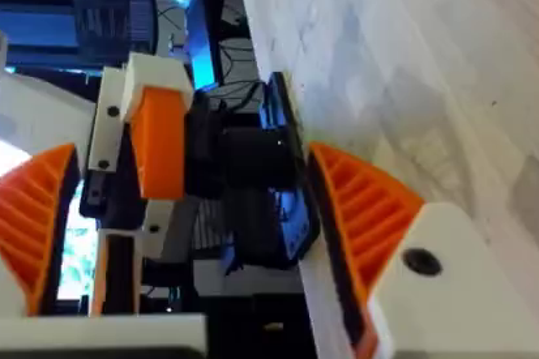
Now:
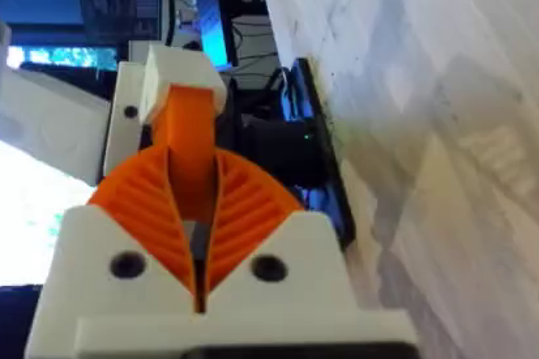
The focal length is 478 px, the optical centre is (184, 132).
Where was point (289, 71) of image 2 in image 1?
[266, 84]
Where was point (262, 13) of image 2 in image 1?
[247, 35]
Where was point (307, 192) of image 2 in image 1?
[279, 194]
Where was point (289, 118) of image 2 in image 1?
[265, 126]
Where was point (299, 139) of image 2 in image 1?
[272, 144]
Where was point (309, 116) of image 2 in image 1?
[283, 125]
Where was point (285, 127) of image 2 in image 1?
[259, 133]
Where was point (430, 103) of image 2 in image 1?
[379, 110]
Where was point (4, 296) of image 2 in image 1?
out of view
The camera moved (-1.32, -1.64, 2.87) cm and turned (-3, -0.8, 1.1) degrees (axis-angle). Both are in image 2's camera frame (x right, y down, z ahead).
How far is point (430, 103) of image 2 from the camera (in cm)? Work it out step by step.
Same point in image 1: (379, 110)
Lens distortion: small
Corrected for the turn = (379, 110) rotated by (3, 0.8, -1.1) degrees = (387, 81)
Parallax in x = 387 − 430 = -43 px
Pixels from centre = 387 − 184 = 203 px
Depth = (focal length × move right − pixels from centre × move ahead) / parallax = (478 × (-1.32) − 203 × 2.87) / (-43) = (-630.96 − 582.61) / (-43) = -1213.57 / (-43) = 28.2 cm
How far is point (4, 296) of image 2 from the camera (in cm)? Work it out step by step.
Same point in image 1: out of view, so can't triangulate
Estimated depth ≈ 169.7 cm
